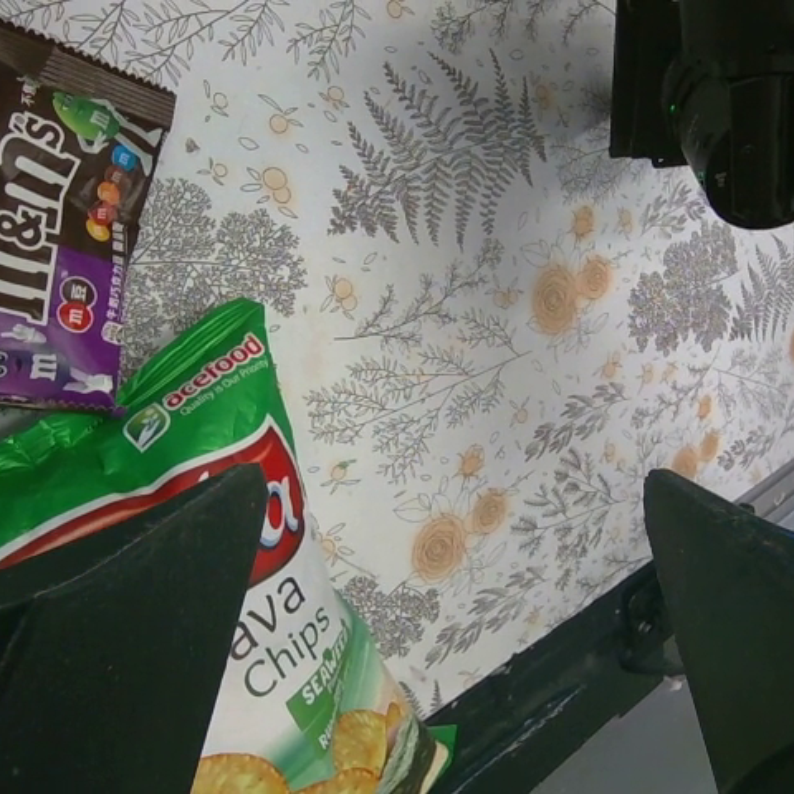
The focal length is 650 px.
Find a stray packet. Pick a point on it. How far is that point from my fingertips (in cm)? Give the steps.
Where the fingertips would meet: pixel (452, 481), depth ≈ 14.9 cm
Stray packet: pixel (53, 194), depth ≈ 22.6 cm
Forward = object depth - fingertip depth = 22.6 - 14.9 = 7.7 cm
Right of the fingertips ≈ -14.1 cm
Down from the fingertips ≈ -9.2 cm
Straight-line distance = √(forward² + right² + down²) = √(7.7² + (-14.1)² + (-9.2)²) = 18.5 cm
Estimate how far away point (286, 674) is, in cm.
23.7
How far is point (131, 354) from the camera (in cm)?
26.6
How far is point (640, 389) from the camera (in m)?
0.494
